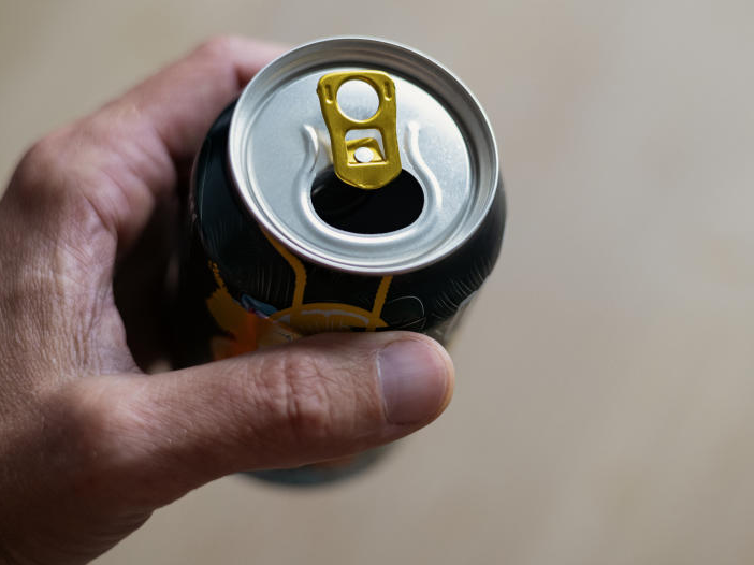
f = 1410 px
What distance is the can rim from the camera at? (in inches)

About 10.7 inches.

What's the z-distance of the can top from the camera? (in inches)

About 11.2 inches.

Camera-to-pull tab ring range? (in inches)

About 11.4 inches.

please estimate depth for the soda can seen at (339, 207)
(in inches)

About 11.7 inches.

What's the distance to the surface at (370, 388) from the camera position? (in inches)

About 11.3 inches.

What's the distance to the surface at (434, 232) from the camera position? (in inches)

About 11.0 inches.

